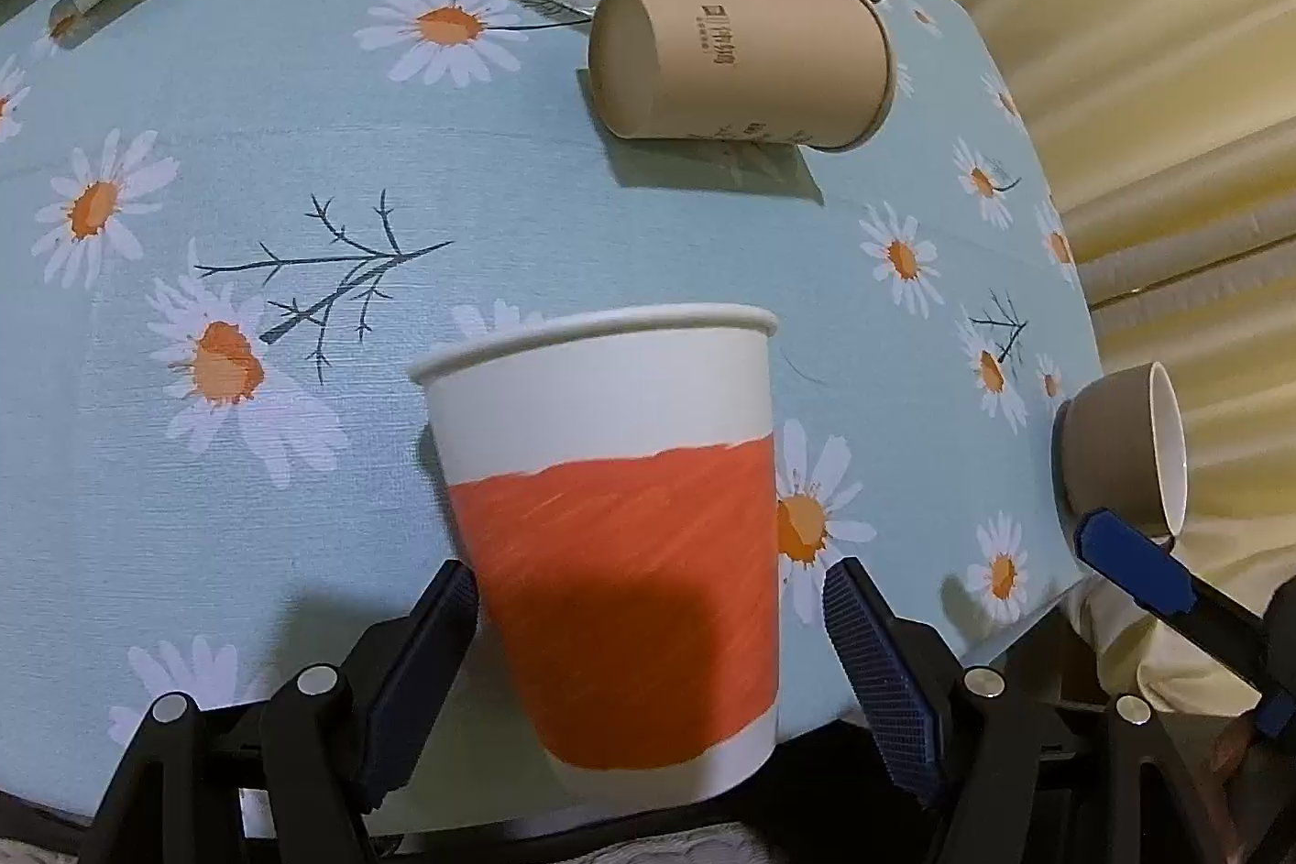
- Please work out how wide the orange-banded paper cup seen at <608, 444> is.
- about 5.4 centimeters
- Which is closest to the camera between the orange-banded paper cup seen at <608, 444> and the brown cup seen at <685, 60>?
- the orange-banded paper cup
